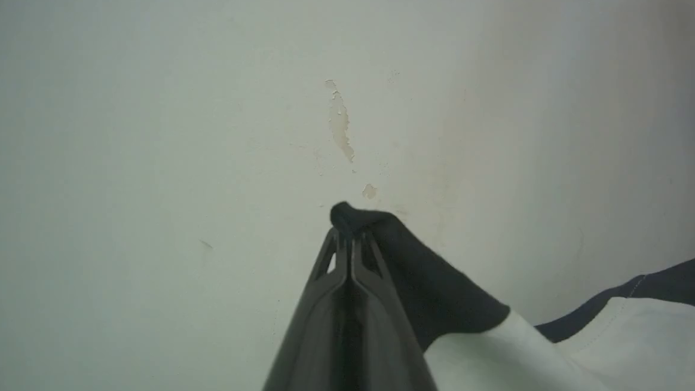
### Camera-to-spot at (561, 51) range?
approximately 33 cm

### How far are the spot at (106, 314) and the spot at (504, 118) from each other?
approximately 47 cm

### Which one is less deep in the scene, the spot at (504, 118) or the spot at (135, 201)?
the spot at (135, 201)

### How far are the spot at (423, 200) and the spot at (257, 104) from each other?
approximately 20 cm

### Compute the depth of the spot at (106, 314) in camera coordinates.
approximately 30 cm

